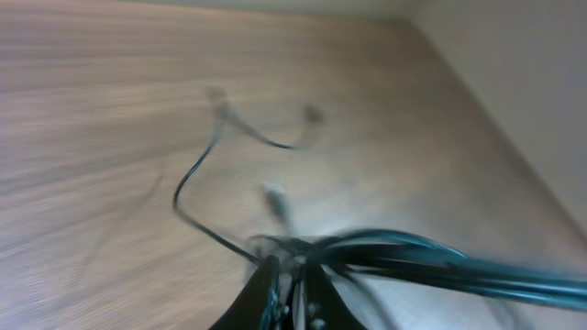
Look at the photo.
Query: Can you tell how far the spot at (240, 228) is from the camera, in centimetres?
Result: 30
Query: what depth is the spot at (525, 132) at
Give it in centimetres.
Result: 72
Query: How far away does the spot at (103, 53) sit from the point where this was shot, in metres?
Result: 0.33
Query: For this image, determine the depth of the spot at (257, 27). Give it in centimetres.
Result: 48
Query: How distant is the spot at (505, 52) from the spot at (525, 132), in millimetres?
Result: 201
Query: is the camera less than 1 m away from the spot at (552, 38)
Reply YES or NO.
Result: YES.
